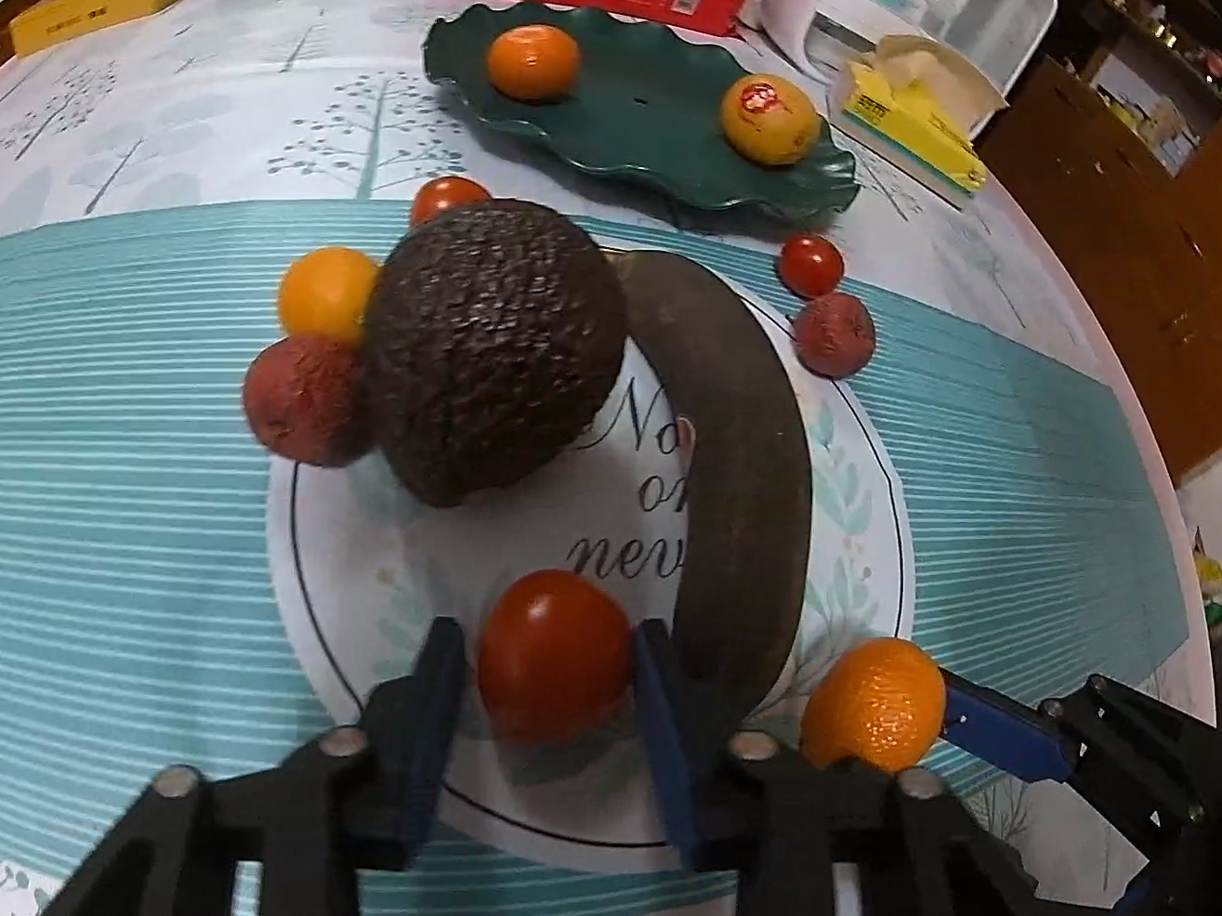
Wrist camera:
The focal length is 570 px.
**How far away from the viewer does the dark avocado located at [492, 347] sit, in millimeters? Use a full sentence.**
Looking through the camera, the dark avocado located at [492, 347] is about 105 mm away.

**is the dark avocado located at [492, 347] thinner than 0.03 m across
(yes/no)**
no

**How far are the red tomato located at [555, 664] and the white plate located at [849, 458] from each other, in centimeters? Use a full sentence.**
The actual distance between the red tomato located at [555, 664] and the white plate located at [849, 458] is close to 13.6 cm.

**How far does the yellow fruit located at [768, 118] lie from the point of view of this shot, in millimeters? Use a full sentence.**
The yellow fruit located at [768, 118] appears at a camera distance of 222 mm.

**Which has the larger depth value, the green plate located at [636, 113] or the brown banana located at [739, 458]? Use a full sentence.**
Comparing the green plate located at [636, 113] with the brown banana located at [739, 458], the object at greater depth is the green plate.

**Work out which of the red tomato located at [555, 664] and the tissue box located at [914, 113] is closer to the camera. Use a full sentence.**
Checking the red tomato located at [555, 664] against the tissue box located at [914, 113], the one with less depth is the red tomato.

